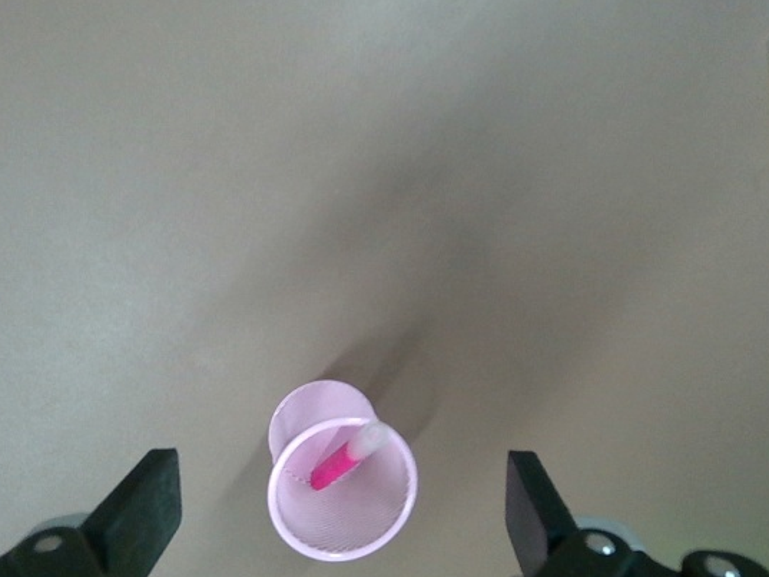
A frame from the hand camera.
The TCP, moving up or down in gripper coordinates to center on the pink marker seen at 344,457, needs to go 2.8 inches down.
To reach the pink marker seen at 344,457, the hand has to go left.
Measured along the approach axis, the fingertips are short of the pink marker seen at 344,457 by 7.2 inches.
